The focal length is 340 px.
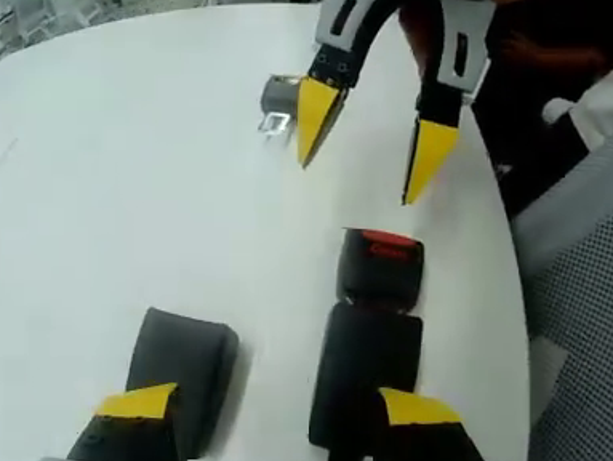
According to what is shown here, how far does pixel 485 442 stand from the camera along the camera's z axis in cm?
15.2

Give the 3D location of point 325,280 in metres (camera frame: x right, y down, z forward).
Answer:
(0.012, 0.032, 0.215)

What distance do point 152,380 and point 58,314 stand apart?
106 millimetres

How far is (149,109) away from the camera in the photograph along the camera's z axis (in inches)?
12.75

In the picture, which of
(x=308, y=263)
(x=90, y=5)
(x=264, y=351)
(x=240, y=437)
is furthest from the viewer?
(x=90, y=5)

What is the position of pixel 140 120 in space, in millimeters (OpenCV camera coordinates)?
(-172, -115, 313)

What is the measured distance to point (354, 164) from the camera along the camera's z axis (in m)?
0.278

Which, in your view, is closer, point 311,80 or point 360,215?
point 311,80

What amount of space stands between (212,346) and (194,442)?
0.053 meters

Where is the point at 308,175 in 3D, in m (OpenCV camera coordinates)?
(0.002, -0.044, 0.268)

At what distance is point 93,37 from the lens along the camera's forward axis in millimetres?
519

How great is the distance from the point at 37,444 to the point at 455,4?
0.359 metres

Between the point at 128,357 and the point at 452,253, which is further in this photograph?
the point at 452,253

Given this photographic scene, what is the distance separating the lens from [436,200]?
0.849 feet

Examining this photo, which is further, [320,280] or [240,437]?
[320,280]

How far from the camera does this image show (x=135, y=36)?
0.488m

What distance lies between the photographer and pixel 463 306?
20.6 cm

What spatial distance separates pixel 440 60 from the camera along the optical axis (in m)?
0.159

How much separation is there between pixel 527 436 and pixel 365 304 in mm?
142

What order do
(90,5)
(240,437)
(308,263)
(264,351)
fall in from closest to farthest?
(240,437) → (264,351) → (308,263) → (90,5)

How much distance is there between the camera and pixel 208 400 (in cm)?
14.9

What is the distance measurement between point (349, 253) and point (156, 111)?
0.265 m

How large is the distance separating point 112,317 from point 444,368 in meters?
0.210
